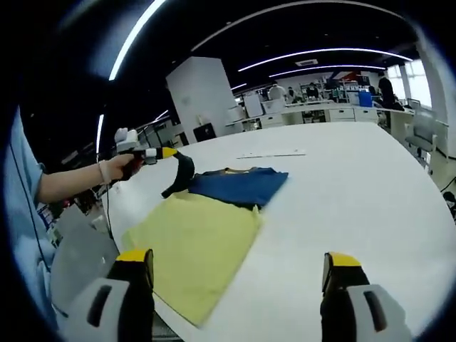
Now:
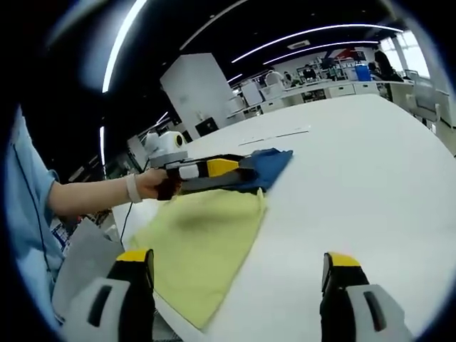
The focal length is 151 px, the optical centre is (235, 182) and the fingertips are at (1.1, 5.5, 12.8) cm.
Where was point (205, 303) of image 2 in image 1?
[201, 301]
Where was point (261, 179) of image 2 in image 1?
[257, 196]
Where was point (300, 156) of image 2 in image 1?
[296, 178]
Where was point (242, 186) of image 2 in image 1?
[238, 200]
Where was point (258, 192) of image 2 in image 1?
[253, 208]
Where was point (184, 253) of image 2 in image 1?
[180, 252]
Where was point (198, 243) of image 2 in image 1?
[194, 246]
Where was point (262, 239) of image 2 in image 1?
[258, 251]
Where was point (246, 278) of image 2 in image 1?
[242, 283]
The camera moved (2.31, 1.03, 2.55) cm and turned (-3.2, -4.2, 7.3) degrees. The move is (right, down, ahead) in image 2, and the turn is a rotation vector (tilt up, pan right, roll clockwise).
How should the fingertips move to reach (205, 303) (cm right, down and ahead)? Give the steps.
Match in image 1: (201, 301)
Lens distortion: too large to triangulate
Depth: about 13.4 cm
Right of the camera: about -3.6 cm
Down from the camera: about 14.5 cm
Offset = (right, down, depth) - fingertips = (-3.6, 14.5, 13.4) - (1.1, 5.5, 12.8) = (-4.7, 9.0, 0.6) cm
Between the fingers? no
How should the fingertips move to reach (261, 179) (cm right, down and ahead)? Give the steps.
Match in image 1: (257, 196)
Lens distortion: small
Without the rotation = (257, 196) rotated by (3.2, 4.2, -7.3) degrees = (269, 184)
Shift in x = 269 - 261 = 8 px, too small to triangulate
Depth: about 29.7 cm
Right of the camera = (x - centre x) * depth / focal length = (261 - 235) * 29.7 / 151 = 5.1 cm
Down from the camera = (y - centre y) * depth / focal length = (179 - 182) * 29.7 / 151 = -0.6 cm
Offset = (right, down, depth) - fingertips = (5.1, -0.6, 29.7) - (1.1, 5.5, 12.8) = (4.0, -6.1, 16.9) cm
Between the fingers? no
